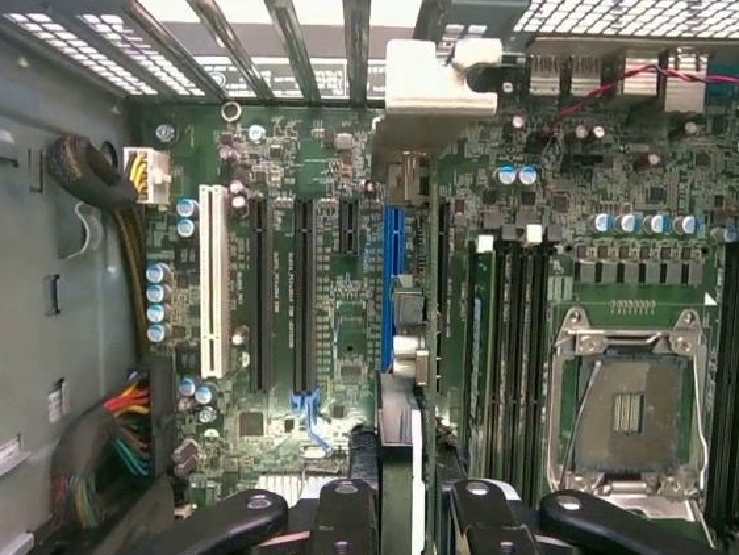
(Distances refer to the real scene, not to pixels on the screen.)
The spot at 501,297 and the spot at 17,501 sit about 20.0cm from each other.
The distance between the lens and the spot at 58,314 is 18.7cm.
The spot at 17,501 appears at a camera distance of 16.4cm.
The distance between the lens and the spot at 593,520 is 9.1cm.
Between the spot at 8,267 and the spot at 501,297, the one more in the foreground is the spot at 8,267.
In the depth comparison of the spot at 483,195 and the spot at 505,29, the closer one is the spot at 505,29.
